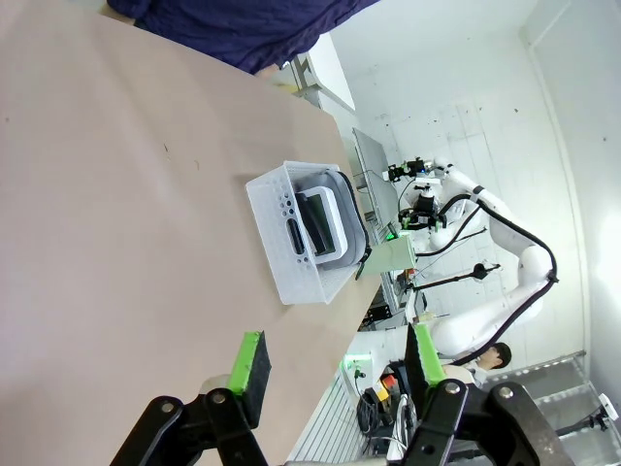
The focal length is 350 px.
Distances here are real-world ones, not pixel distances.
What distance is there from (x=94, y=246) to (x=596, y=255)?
3.34 m

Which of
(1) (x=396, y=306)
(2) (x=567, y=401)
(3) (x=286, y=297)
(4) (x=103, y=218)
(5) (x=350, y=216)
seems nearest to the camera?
(4) (x=103, y=218)

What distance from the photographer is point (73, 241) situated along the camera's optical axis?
0.782ft

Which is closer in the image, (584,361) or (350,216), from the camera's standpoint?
(350,216)

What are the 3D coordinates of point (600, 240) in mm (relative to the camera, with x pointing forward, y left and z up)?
(2190, -2380, -17)

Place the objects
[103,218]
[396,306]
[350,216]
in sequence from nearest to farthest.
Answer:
[103,218]
[350,216]
[396,306]

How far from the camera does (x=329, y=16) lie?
521 millimetres

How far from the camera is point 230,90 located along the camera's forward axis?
1.748 feet

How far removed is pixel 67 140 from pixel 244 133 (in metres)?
0.33

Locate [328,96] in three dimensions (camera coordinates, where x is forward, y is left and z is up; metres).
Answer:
(1.551, -0.084, 0.660)

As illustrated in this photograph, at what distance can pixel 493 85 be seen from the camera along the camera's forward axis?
103.46 inches

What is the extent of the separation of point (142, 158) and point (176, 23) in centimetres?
32.9

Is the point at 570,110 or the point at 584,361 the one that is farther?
the point at 584,361

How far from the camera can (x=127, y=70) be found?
12.74 inches

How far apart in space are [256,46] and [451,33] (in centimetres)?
282.3

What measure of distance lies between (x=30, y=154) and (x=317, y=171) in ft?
1.69

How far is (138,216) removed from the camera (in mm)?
311

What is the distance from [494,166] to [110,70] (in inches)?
122.49

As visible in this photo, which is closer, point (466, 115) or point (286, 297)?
point (286, 297)

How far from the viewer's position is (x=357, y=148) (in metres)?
1.87

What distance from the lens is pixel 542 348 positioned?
2.89 m

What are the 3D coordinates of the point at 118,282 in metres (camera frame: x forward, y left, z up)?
(0.273, 0.166, -0.039)

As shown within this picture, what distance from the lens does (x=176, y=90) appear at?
0.40 m
